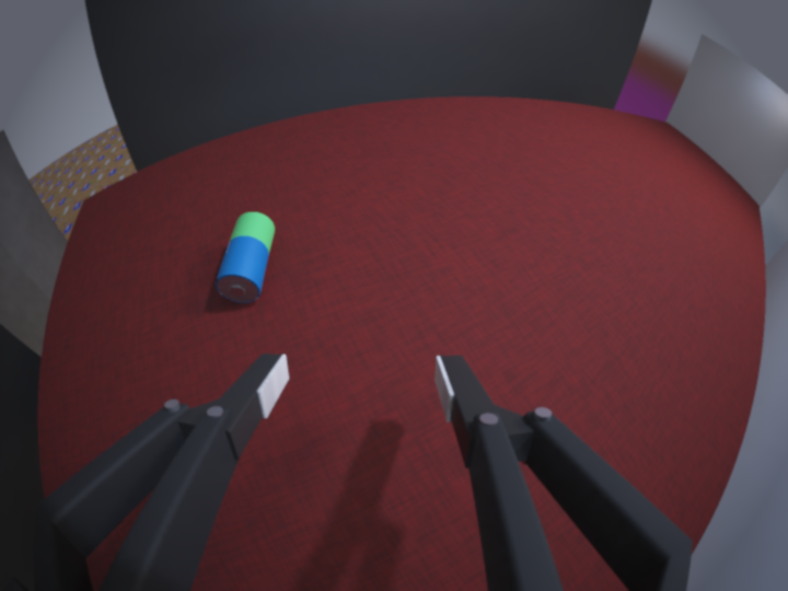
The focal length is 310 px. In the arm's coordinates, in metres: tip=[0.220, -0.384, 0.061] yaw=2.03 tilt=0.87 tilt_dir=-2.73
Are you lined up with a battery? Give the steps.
Battery: pixel (245, 258)
Going straight down, the gripper lands at: (361, 395)
Gap right in the image: about -0.065 m
Gap up in the image: about 0.061 m
Image right, in the arm's axes = (cos(yaw), sin(yaw)) = (cos(2.03), sin(2.03)) = (-0.443, 0.896)
Image up, in the arm's axes = (-sin(yaw), cos(yaw)) = (-0.896, -0.443)
Move = gap right * image right + gap up * image up = -0.065 * (-0.443, 0.896) + 0.061 * (-0.896, -0.443) = (-0.026, -0.085) m
Goal = tip + move = (0.220, -0.384) + (-0.026, -0.085) = (0.194, -0.469) m
Distance to move = sqrt((-0.026)^2 + (-0.085)^2) = 0.089 m
Lined up (within 0.02 m)? 0.089 >= 0.02, so no
